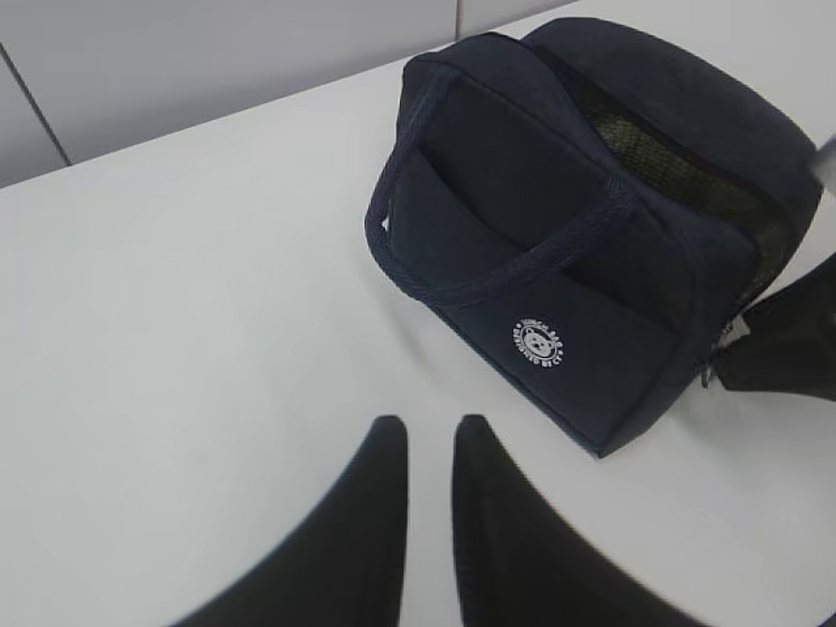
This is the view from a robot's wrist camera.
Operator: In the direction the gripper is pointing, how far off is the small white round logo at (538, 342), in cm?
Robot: 24.3 centimetres.
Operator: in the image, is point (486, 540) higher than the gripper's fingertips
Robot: No.
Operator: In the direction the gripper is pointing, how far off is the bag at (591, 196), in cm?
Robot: 19.0 centimetres.
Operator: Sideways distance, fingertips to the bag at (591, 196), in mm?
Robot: Right by 75 millimetres.
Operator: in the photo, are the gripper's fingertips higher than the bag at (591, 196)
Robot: No.
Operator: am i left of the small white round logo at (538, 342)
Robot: Yes.
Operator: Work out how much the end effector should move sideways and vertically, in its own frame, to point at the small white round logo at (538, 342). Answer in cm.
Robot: Right by 6.7 centimetres, down by 9.1 centimetres.
